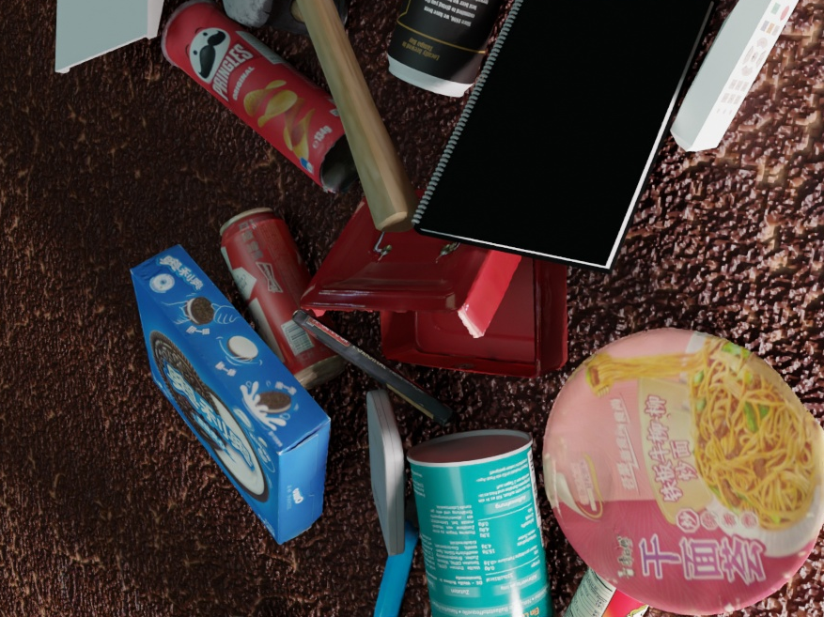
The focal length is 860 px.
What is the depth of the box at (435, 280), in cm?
67.1
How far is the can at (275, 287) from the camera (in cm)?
80.3
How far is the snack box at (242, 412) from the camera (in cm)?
81.3
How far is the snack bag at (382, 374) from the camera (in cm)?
71.6
